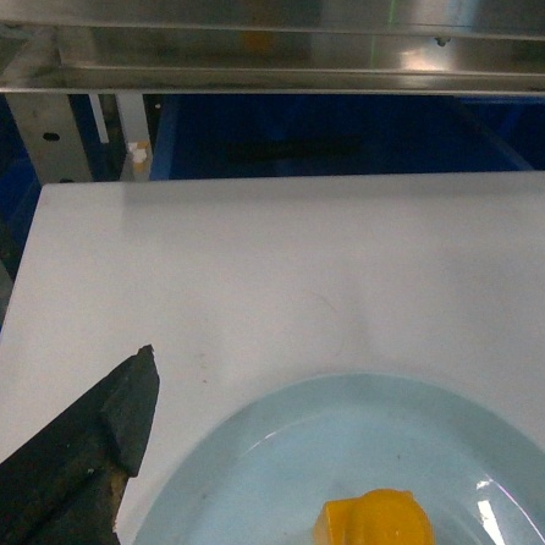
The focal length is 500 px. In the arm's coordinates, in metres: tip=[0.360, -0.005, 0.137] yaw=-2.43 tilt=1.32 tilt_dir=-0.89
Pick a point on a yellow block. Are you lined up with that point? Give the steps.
Yellow block: at (376, 519)
Going straight down, the gripper lands at: (318, 509)
Offset right in the picture ≈ 0.015 m
Offset up in the picture ≈ -0.007 m
Picture right, in the arm's axes = (cos(yaw), sin(yaw)) = (cos(-2.43), sin(-2.43)) = (-0.757, -0.653)
Picture up, in the arm's axes = (-sin(yaw), cos(yaw)) = (0.653, -0.757)
Move = offset right · picture right + offset up · picture up = 0.015 · (-0.757, -0.653) + (-0.007) · (0.653, -0.757) = (-0.016, -0.004) m
Target = tip + move = (0.360, -0.005) + (-0.016, -0.004) = (0.344, -0.009) m
Length of the move = √((-0.016)² + (-0.004)²) = 0.016 m
Lined up (within 0.02 m)? 0.016 < 0.02, so yes
